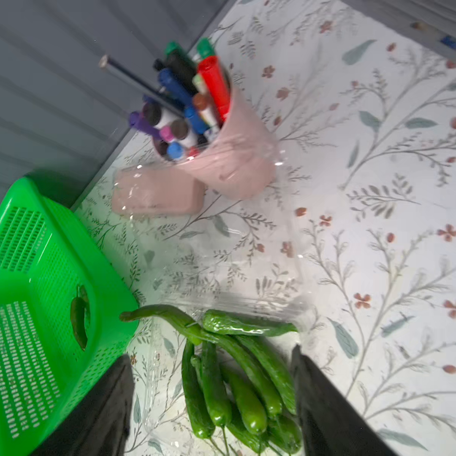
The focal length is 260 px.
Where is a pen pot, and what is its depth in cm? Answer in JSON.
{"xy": [236, 163], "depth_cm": 23.9}
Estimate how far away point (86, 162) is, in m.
0.521
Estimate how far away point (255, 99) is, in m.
0.335
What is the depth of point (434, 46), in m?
0.240
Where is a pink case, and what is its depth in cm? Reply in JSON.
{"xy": [152, 189], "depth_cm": 36.4}
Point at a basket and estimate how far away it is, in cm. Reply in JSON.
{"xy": [41, 258], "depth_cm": 54.6}
